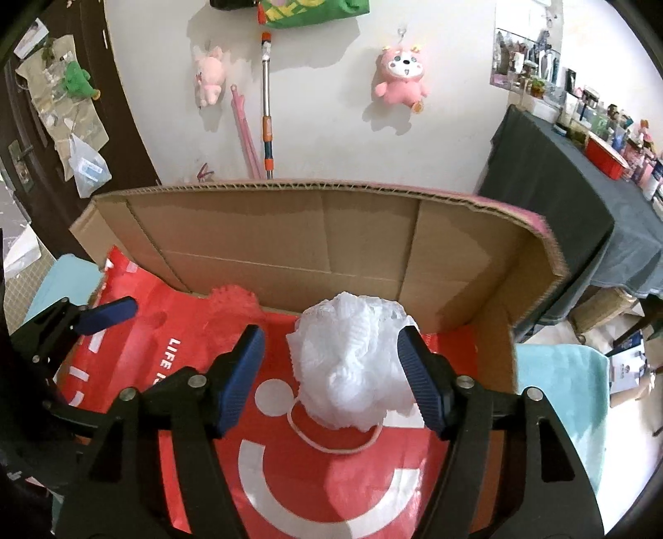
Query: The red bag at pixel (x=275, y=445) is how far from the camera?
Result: 0.157 m
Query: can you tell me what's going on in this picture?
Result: a gripper with blue-tipped fingers is reaching over an open cardboard box that holds a white mesh puff on red plastic, with pink plush toys hanging on the wall behind.
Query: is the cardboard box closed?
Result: no, it's open
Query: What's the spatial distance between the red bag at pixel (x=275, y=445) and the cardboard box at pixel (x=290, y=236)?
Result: 0.156 m
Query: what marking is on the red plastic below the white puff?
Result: a white smiley face
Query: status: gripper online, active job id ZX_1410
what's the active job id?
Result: ZX_1410
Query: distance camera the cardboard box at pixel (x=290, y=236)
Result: 0.150 m
